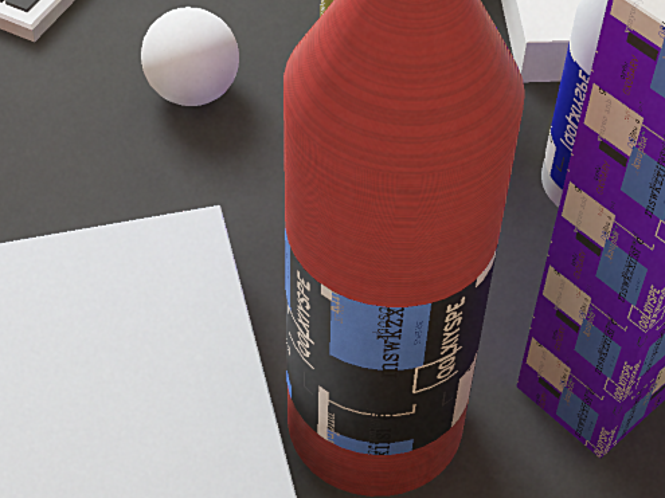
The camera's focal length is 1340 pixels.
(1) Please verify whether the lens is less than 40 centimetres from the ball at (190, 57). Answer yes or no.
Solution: no
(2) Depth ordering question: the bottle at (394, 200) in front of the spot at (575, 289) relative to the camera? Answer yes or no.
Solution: yes
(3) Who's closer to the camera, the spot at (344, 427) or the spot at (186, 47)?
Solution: the spot at (344, 427)
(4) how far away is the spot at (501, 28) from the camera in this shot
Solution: 85.0 centimetres
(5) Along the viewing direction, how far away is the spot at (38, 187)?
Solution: 76.0 centimetres
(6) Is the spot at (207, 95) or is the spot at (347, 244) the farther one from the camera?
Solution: the spot at (207, 95)
